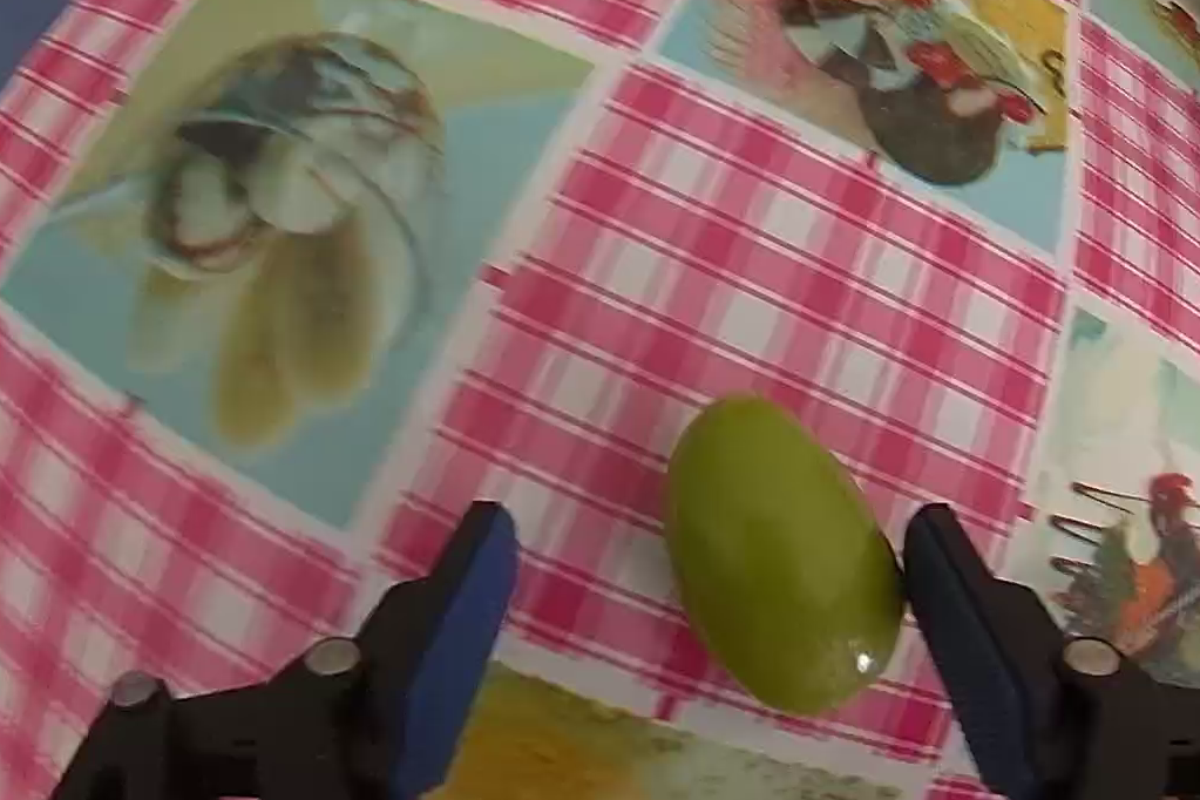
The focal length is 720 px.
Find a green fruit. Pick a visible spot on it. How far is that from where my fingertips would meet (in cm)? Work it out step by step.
Where the fingertips would meet: at (703, 519), depth ≈ 13.1 cm
Green fruit: at (781, 560), depth ≈ 10.5 cm
Forward = object depth − fingertip depth = 10.5 − 13.1 = -2.6 cm
Right of the fingertips ≈ 1.2 cm
Down from the fingertips ≈ 0.0 cm
Distance = √(forward² + right² + down²) = √((-2.6)² + 1.2² + 0.0²) = 2.9 cm
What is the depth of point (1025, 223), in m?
0.177
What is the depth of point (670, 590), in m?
0.131
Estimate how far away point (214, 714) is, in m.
0.063
